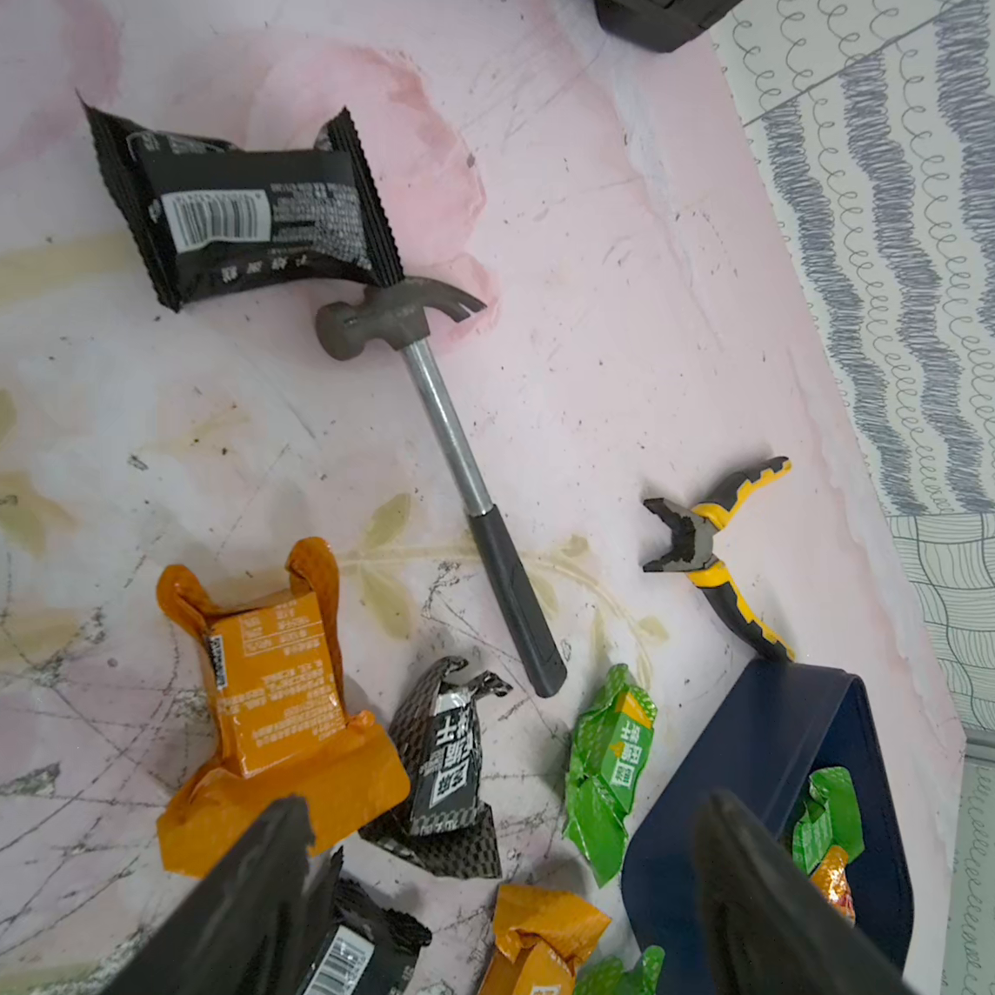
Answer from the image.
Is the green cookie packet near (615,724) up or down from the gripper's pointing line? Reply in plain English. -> In the end effector's frame, the vertical direction toward the green cookie packet near (615,724) is down.
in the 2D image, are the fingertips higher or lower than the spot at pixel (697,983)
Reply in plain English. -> The fingertips are higher in the 2D image.
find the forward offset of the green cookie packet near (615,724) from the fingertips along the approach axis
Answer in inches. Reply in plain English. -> Depth-wise, along the approach, the green cookie packet near (615,724) lies in front of the fingers by 5.0 inches.
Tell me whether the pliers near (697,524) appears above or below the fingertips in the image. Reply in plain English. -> The pliers near (697,524) appears above the fingertips in the image.
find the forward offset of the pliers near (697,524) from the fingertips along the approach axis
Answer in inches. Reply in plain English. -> Depth-wise, along the approach, the pliers near (697,524) lies in front of the fingers by 8.7 inches.
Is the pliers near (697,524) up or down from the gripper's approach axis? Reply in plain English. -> To aim directly at the pliers near (697,524), the end effector must shift, in its own frame, down.
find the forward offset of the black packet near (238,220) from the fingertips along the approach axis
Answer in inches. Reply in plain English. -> Depth-wise, along the approach, the black packet near (238,220) lies in front of the fingers by 4.5 inches.
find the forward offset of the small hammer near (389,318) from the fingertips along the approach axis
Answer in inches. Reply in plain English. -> Depth-wise, along the approach, the small hammer near (389,318) lies in front of the fingers by 5.7 inches.
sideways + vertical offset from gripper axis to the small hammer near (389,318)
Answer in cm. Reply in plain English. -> To center the small hammer near (389,318) on the tool axis, the gripper moves 3.9 centimeters left and 4.9 centimeters up.
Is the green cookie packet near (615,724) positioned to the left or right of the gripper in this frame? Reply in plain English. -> Relative to the gripper, the green cookie packet near (615,724) is on the right.
